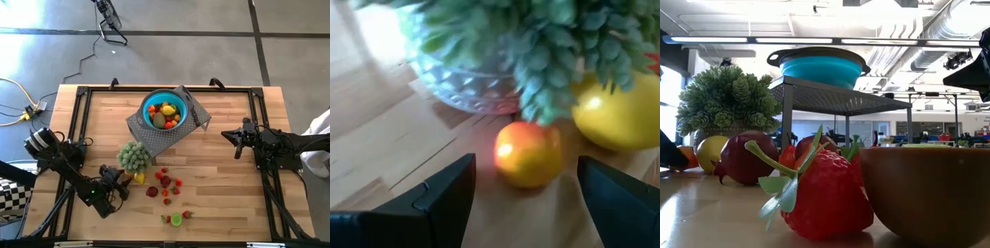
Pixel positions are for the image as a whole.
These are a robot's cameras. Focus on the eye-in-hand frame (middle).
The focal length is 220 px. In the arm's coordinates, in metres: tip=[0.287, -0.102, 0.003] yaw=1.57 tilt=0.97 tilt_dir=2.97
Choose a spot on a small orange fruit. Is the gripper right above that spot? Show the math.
Small orange fruit: at (526, 153)
Spot straight below the gripper: (526, 165)
Gap right in the picture ≈ -0.004 m
Gap up in the picture ≈ -0.001 m
Picture right, in the arm's axes = (cos(yaw), sin(yaw)) = (cos(1.57), sin(1.57)) = (0.001, 1.000)
Picture up, in the arm's axes = (-sin(yaw), cos(yaw)) = (-1.000, 0.001)
Move = gap right · picture right + gap up · picture up = -0.004 · (0.001, 1.000) + (-0.001) · (-1.000, 0.001) = (0.001, -0.004) m
Goal = tip + move = (0.287, -0.102) + (0.001, -0.004) = (0.288, -0.106) m
Length of the move = √(0.001² + (-0.004)²) = 0.004 m
Lined up (within 0.02 m)? 0.004 < 0.02, so yes
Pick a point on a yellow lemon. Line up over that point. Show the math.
Yellow lemon: at (632, 113)
Spot straight below the gripper: (526, 165)
Gap right in the picture ≈ 0.041 m
Gap up in the picture ≈ 0.015 m
Picture right, in the arm's axes = (cos(yaw), sin(yaw)) = (cos(1.57), sin(1.57)) = (0.001, 1.000)
Picture up, in the arm's axes = (-sin(yaw), cos(yaw)) = (-1.000, 0.001)
Move = gap right · picture right + gap up · picture up = 0.041 · (0.001, 1.000) + 0.015 · (-1.000, 0.001) = (-0.015, 0.041) m
Goal = tip + move = (0.287, -0.102) + (-0.015, 0.041) = (0.272, -0.061) m
Length of the move = √((-0.015)² + 0.041²) = 0.044 m
Lined up before moving (within 0.02 m)? 0.044 ≥ 0.02, so no
